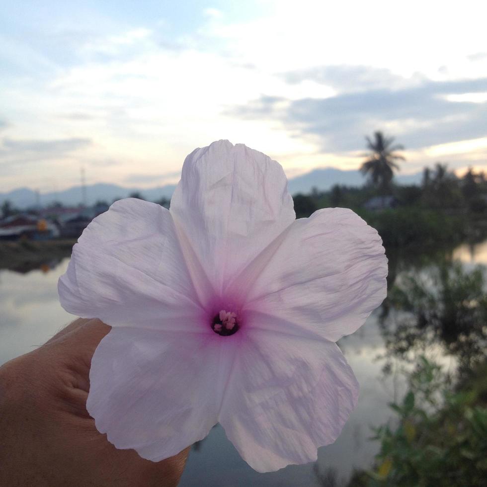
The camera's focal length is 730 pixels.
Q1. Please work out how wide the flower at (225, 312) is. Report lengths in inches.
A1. Approx. 4.0 in

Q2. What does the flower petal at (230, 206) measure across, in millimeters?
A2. Approx. 40 mm

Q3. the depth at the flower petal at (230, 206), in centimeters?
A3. Approx. 23.9 cm

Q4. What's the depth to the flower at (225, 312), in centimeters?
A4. Approx. 24.4 cm

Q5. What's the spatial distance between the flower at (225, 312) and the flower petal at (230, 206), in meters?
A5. Approx. 0.035 m

